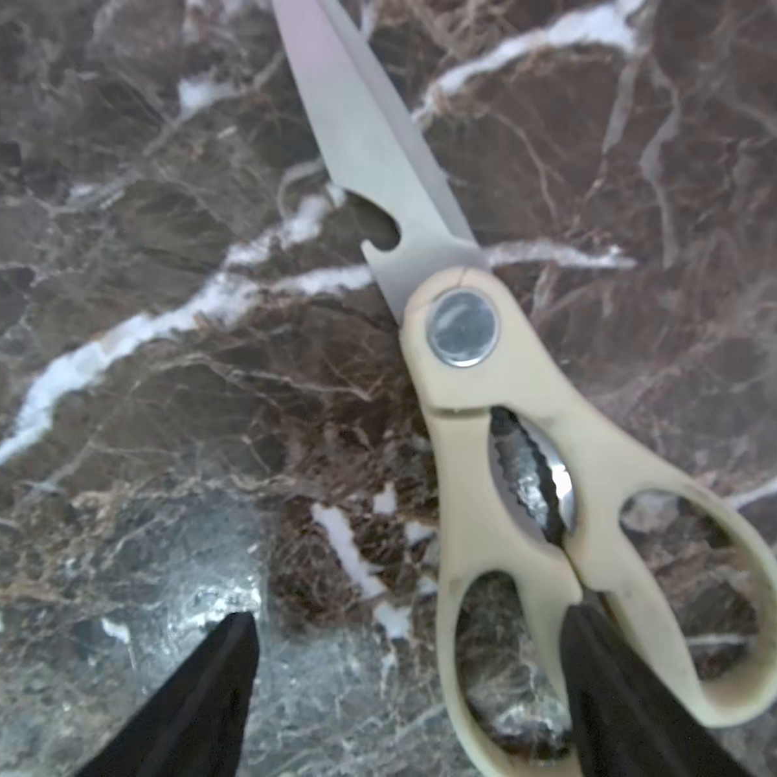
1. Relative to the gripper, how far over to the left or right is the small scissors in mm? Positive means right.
16
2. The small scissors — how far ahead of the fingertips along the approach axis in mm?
21
